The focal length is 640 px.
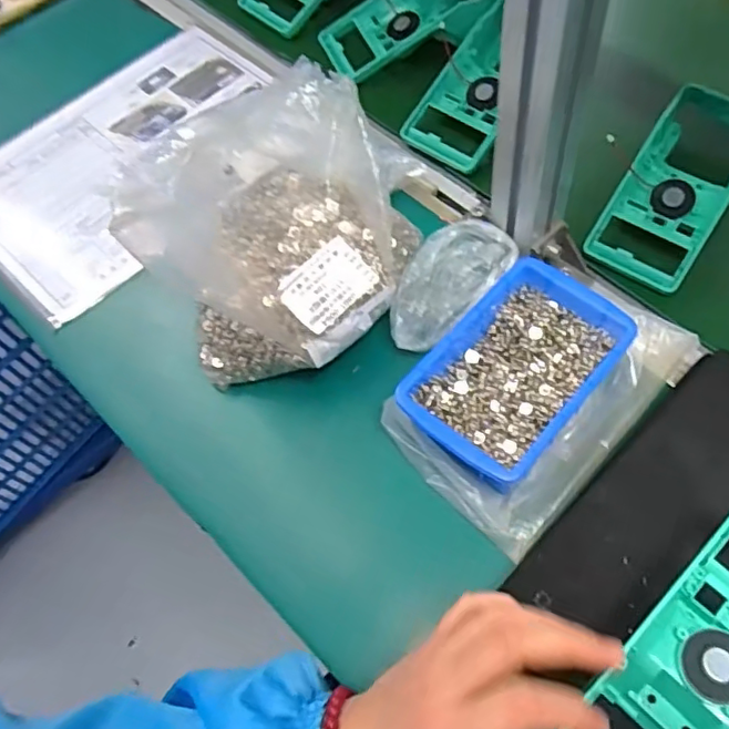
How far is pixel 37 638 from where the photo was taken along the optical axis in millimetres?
1220

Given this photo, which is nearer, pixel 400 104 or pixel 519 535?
pixel 519 535

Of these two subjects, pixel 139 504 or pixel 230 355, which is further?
pixel 139 504

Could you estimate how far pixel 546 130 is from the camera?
0.379 meters

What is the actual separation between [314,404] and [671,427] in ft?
0.878

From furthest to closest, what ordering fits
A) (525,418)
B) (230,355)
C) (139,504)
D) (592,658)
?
(139,504) > (230,355) > (525,418) > (592,658)

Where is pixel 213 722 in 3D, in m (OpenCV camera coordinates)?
(-0.077, 0.184, 0.326)

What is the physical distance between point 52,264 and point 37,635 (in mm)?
943

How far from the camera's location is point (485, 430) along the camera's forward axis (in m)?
0.409

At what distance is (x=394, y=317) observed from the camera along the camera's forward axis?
1.529 feet

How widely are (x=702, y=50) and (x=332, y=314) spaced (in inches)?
21.91

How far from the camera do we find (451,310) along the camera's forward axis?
1.542 feet

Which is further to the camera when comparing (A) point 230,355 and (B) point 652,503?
(A) point 230,355

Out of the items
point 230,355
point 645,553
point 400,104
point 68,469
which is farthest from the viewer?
point 68,469

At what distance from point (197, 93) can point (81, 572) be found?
0.956 meters

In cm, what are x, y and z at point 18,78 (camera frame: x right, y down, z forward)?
(-35.6, -29.6, 73.0)

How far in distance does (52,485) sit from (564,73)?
1073 mm

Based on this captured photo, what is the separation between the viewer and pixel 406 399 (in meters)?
0.408

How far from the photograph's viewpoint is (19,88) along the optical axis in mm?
729

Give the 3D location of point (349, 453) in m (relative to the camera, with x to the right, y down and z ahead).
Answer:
(-0.011, 0.075, 0.528)

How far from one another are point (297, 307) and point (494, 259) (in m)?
0.150

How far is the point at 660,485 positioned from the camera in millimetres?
380

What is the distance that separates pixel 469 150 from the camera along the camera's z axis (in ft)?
1.849
